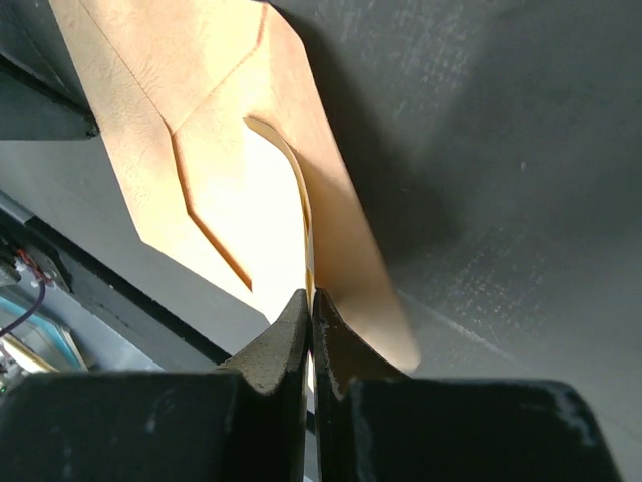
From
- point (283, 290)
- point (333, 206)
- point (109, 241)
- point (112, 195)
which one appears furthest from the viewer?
point (109, 241)

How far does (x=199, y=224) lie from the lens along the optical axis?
0.207 m

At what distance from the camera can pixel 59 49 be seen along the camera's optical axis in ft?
0.581

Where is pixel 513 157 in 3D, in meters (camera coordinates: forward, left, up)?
(0.100, -0.049, 0.022)

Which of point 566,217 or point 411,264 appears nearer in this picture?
point 566,217

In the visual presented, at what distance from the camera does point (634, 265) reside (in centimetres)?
10.0

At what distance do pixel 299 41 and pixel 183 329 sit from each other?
0.297 metres

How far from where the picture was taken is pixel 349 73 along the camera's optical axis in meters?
0.109

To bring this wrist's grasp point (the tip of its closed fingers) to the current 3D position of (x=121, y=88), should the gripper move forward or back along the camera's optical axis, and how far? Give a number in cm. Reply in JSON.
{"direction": "forward", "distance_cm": 2.0}

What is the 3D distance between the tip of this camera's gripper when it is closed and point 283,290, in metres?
0.032

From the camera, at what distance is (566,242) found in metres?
0.106

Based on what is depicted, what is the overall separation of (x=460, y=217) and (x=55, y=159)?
0.262 meters

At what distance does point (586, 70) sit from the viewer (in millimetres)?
81

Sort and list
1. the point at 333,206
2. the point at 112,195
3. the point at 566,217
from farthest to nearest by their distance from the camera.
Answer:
1. the point at 112,195
2. the point at 333,206
3. the point at 566,217

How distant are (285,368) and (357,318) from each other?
93 millimetres

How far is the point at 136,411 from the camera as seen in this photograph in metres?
0.031

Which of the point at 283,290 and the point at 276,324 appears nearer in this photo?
the point at 276,324

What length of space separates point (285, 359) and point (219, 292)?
17.4 cm

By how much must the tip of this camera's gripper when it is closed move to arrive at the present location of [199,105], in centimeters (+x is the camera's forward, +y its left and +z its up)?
(0.1, 4.3, 7.3)

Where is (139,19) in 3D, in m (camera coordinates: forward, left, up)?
(0.138, 0.064, 0.080)

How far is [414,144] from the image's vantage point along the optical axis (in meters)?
0.112

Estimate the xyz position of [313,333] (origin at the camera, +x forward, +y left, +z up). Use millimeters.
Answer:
(105, 2, -24)

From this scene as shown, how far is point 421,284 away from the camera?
5.75 inches

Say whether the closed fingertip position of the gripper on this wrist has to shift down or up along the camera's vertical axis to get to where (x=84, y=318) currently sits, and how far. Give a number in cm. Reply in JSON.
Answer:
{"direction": "down", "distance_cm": 8.1}

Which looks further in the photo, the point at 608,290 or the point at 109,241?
the point at 109,241

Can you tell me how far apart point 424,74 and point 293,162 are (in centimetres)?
4.9

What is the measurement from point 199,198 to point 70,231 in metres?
0.214
